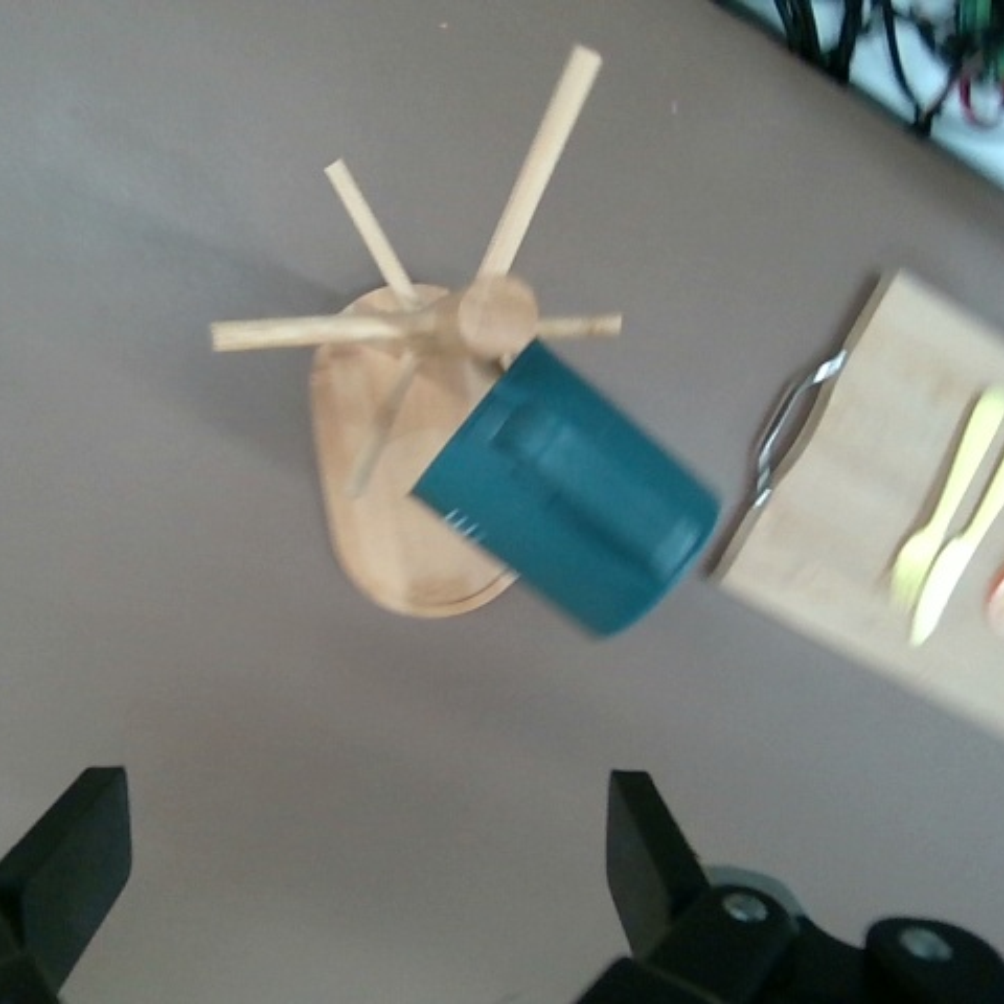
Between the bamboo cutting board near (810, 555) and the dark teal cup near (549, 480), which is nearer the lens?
The dark teal cup.
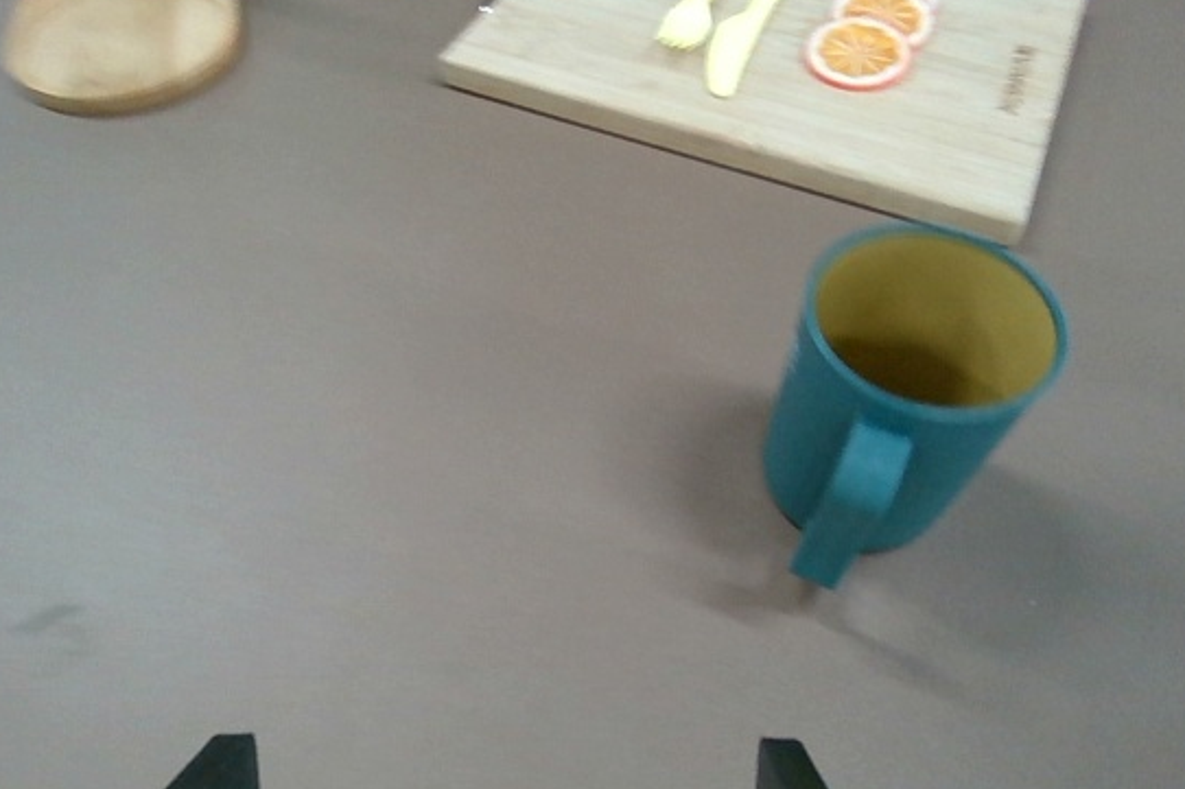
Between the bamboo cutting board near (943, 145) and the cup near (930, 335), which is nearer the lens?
The cup.
